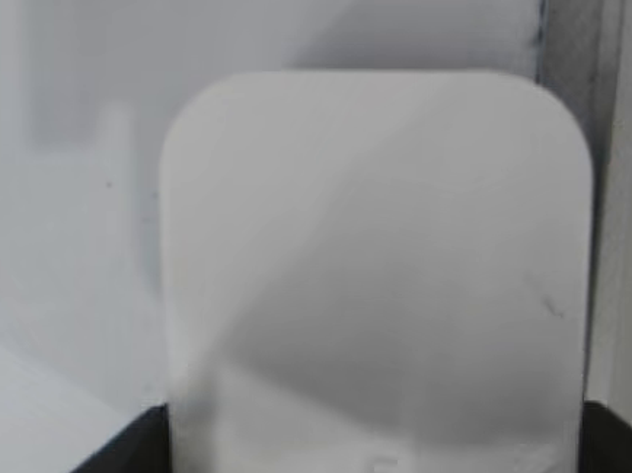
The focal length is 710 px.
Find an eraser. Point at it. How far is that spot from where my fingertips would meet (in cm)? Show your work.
Where the fingertips would meet: pixel (370, 450), depth: about 12.1 cm
Eraser: pixel (376, 371), depth: about 10.3 cm
Forward = object depth - fingertip depth = 10.3 - 12.1 = -1.8 cm
Right of the fingertips: about 0.1 cm
Down from the fingertips: about -1.5 cm
Distance = sqrt(forward^2 + right^2 + down^2) = sqrt((-1.8)^2 + 0.1^2 + (-1.5)^2) = 2.3 cm
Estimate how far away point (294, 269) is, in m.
0.10
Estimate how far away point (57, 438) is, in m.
0.14
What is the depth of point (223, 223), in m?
0.10
